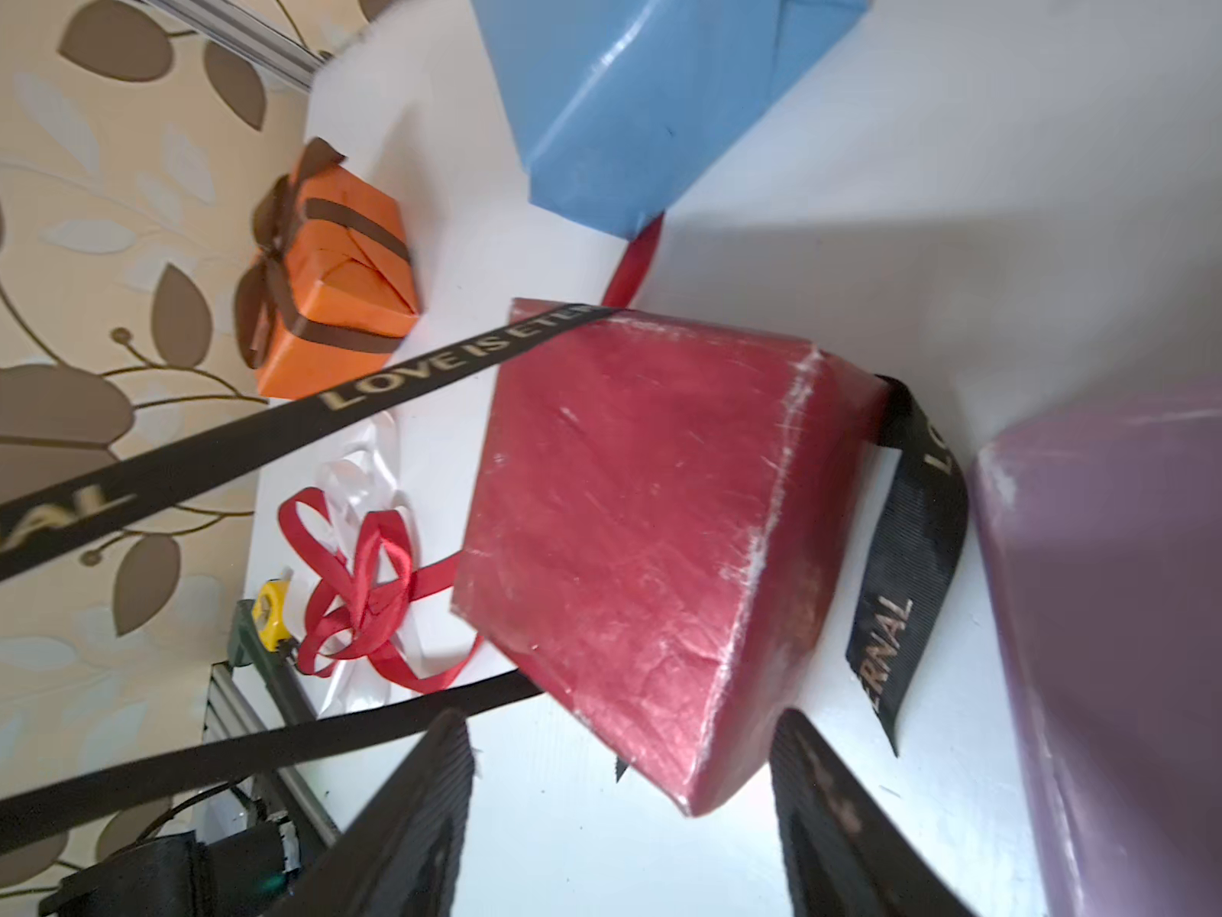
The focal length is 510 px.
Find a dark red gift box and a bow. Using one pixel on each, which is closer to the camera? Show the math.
Dark red gift box: pixel (674, 450), depth ≈ 15.9 cm
Bow: pixel (261, 297), depth ≈ 41.5 cm
Comparison: 15.9 < 41.5
Closer to the camera: dark red gift box
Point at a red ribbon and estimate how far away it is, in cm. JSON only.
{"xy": [373, 609], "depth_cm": 42.2}
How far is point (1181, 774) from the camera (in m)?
0.091
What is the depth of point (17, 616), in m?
0.563
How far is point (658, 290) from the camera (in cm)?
26.7
